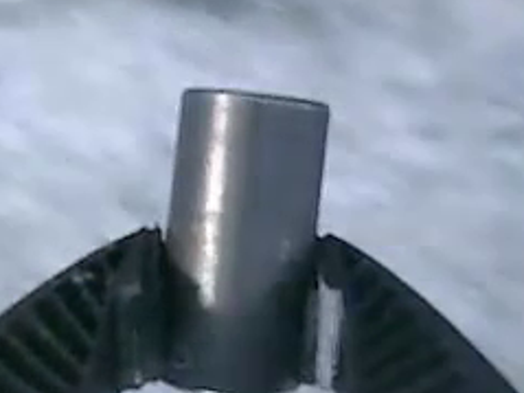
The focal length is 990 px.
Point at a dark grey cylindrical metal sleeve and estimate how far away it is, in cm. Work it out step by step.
Position in the image: (248, 159)
Endpoints: (165, 238), (311, 250)
Size in pixels = sqrt((311 - 165)**2 + (250 - 238)**2) = 146 px
Physical size ~ 1.8 cm
Distance from the camera = focal length * physical size / size in pixels = 990 * 1.8 / 146 = 12.2 cm
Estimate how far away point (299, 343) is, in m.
0.12
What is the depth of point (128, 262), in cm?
11.7
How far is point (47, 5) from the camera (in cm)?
16.0
